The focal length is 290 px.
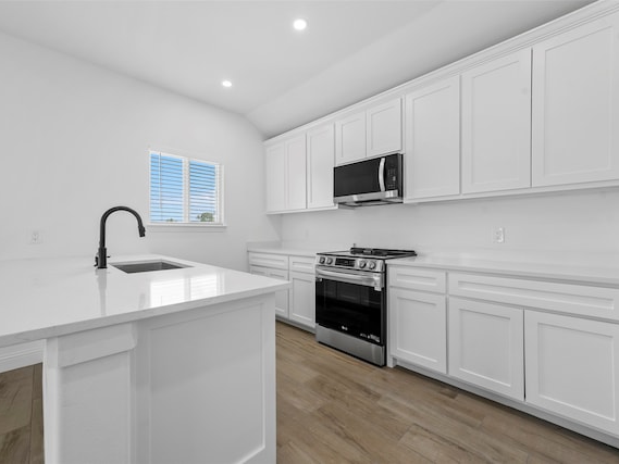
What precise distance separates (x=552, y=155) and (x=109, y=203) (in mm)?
3815

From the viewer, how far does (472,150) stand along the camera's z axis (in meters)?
2.38

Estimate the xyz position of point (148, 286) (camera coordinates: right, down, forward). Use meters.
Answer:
(-0.71, 0.24, 1.26)

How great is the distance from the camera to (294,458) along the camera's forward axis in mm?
1510

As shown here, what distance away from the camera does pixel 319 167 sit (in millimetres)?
3558

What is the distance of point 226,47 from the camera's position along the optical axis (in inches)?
104

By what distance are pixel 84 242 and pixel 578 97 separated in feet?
13.5

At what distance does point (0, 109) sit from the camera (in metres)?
2.39

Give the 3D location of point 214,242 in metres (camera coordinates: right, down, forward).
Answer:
(-1.25, 0.14, 3.80)

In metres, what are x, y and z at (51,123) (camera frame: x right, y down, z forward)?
(-2.38, -1.00, 2.62)

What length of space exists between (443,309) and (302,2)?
8.19 feet

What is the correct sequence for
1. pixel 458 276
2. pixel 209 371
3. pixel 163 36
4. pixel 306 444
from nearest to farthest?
pixel 209 371 < pixel 306 444 < pixel 458 276 < pixel 163 36

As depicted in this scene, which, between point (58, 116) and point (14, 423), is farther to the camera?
point (58, 116)

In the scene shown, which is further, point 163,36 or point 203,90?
point 203,90

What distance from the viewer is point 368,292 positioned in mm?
2571

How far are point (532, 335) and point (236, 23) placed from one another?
307 cm

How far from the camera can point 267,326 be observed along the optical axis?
1.35 meters

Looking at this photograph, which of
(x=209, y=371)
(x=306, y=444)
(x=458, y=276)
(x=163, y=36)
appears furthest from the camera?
(x=163, y=36)

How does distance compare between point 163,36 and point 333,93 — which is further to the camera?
point 333,93

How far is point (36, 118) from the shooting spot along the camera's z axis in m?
2.55

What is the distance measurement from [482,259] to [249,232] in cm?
287

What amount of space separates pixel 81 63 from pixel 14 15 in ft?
1.84

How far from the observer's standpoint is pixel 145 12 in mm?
2221
